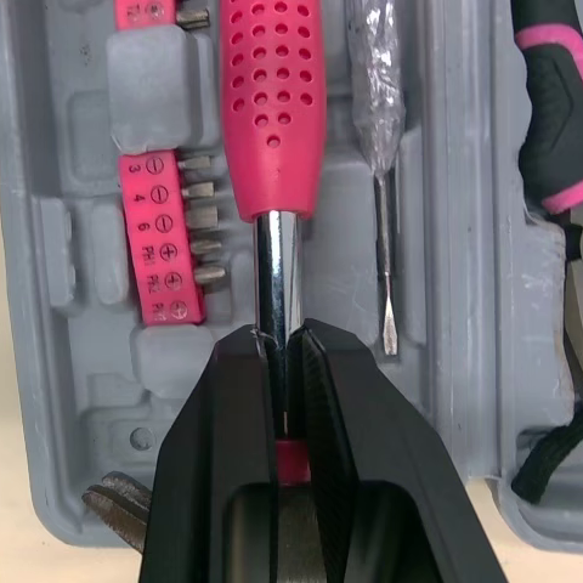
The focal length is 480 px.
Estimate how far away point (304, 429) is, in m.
0.09
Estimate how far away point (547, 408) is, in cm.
12.3
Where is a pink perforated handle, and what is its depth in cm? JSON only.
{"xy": [273, 85], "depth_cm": 9.5}
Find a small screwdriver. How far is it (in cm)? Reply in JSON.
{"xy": [373, 41], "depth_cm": 12.1}
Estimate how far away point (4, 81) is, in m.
0.13
